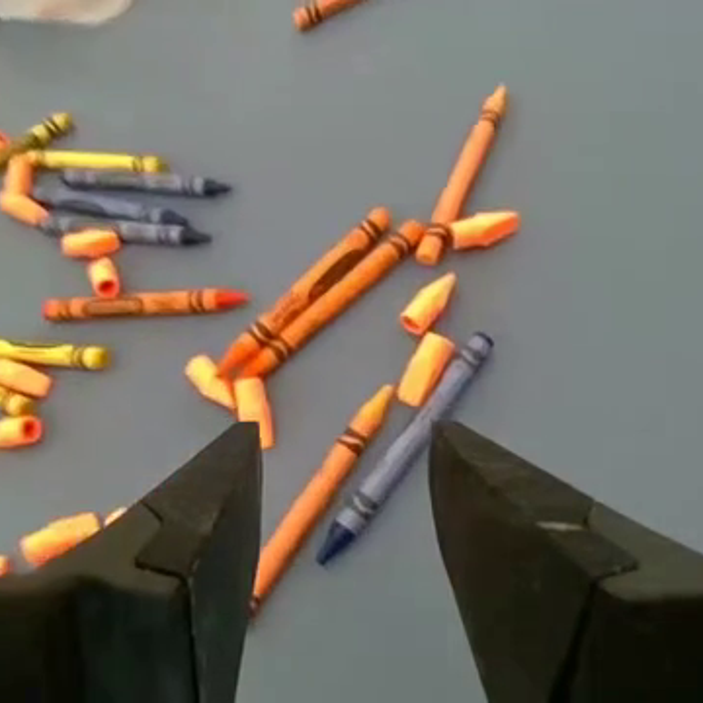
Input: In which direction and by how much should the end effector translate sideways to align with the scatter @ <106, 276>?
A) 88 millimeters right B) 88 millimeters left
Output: B
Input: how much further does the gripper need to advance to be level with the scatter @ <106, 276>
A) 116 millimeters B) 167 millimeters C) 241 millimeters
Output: B
